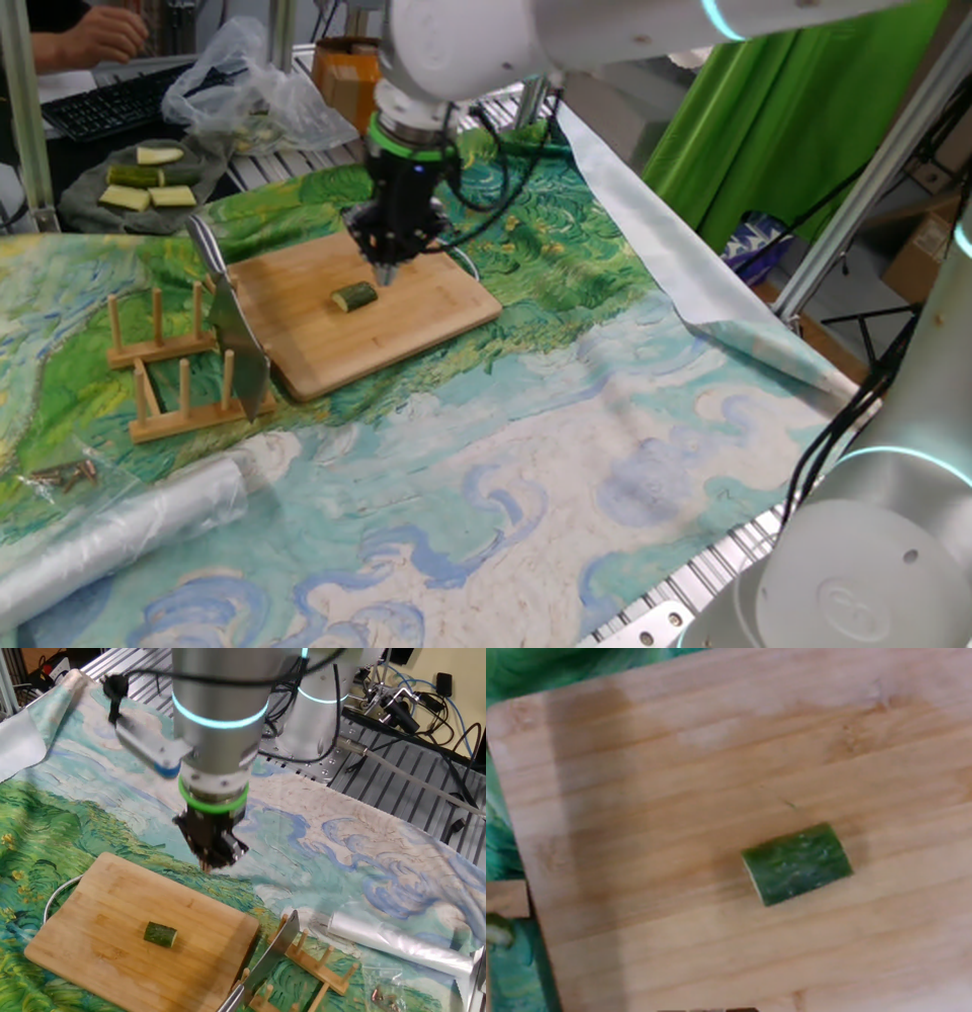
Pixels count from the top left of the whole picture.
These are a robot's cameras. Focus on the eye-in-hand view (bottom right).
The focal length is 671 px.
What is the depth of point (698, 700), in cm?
37.5
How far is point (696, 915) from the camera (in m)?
0.381
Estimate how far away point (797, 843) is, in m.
0.364
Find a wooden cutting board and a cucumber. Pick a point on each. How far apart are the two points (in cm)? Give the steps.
Wooden cutting board: pixel (947, 730), depth ≈ 37.6 cm
Cucumber: pixel (798, 864), depth ≈ 36.1 cm
Gap across the image ≈ 11.3 cm
Depth gap = 37.6 - 36.1 = 1.5 cm
Total distance = √(gap across the image² + depth gap²) = √(11.3² + 1.5²) = 11.4 cm
